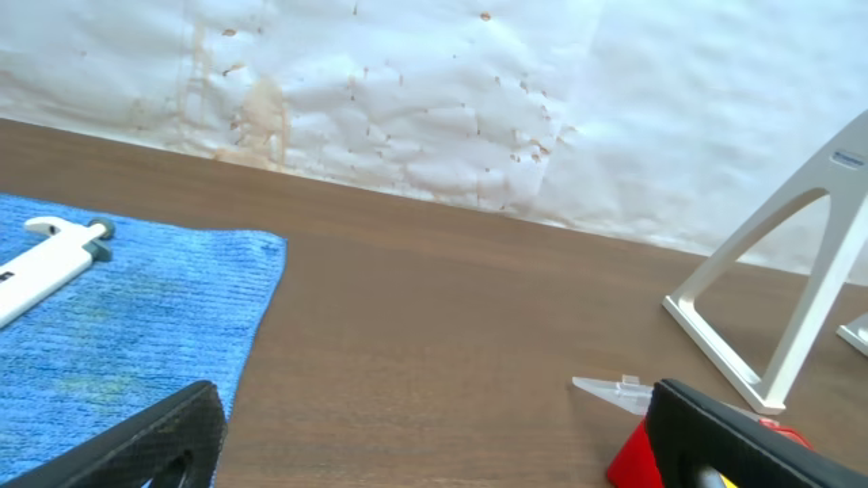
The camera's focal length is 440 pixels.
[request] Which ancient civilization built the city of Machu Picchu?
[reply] The Inca built Machu Picchu.
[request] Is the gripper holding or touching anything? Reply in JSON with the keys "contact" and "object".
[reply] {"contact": "unclear", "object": "red item beside the right finger"}
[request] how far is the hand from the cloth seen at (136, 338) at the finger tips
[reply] Around 28.3 centimetres
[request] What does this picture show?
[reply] A gripper's two dark fingers are over a brown wooden surface with a blue cloth, a white tool-like object, a red item with a clear pointed piece, and a pale metal or plastic stand in front of a stained white sheet.
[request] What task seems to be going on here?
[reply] The gripper seems to be handling or moving items on a table, though the exact task isn't clear.
